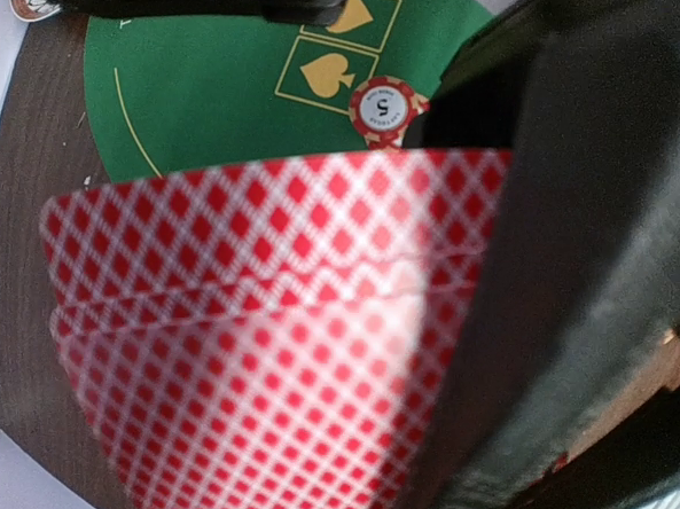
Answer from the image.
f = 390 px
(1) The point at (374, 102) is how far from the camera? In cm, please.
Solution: 20.9 centimeters
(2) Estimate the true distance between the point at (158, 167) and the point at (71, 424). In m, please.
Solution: 0.281 meters
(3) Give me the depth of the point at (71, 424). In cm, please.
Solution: 30.4 centimeters
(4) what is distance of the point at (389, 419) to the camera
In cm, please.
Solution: 5.0 centimeters
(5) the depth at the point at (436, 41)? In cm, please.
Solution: 21.1 centimeters
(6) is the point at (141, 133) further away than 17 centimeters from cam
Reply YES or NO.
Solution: YES
